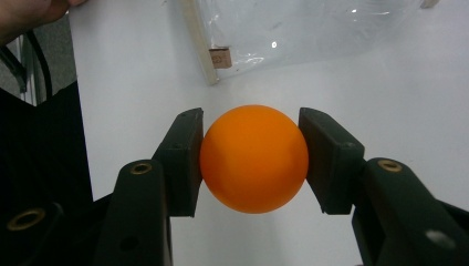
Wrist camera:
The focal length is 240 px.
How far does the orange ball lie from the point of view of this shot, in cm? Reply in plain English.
That's 8.7 cm.
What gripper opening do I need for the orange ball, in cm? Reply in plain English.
Something like 4.2 cm.
